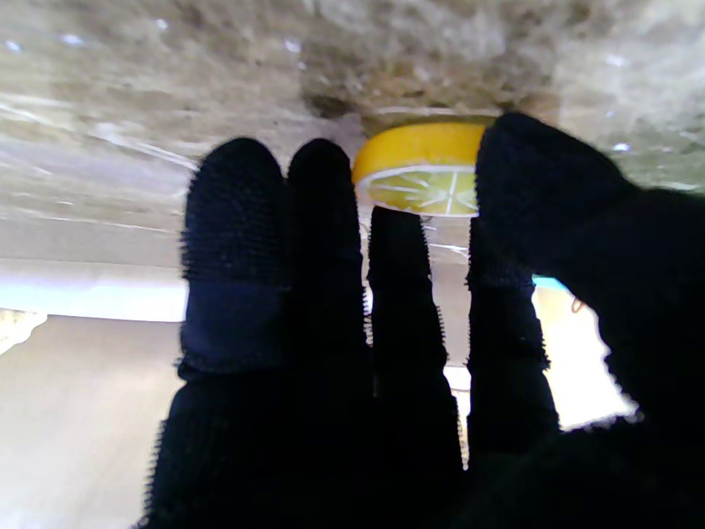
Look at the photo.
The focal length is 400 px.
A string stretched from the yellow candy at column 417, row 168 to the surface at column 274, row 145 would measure 2 in.
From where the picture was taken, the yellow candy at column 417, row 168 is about 4 in away.
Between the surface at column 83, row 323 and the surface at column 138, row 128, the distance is 14 in.
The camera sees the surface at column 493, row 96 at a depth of 3 in.
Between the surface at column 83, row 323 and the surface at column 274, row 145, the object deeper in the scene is the surface at column 83, row 323.
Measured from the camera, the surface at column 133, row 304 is 16 in away.
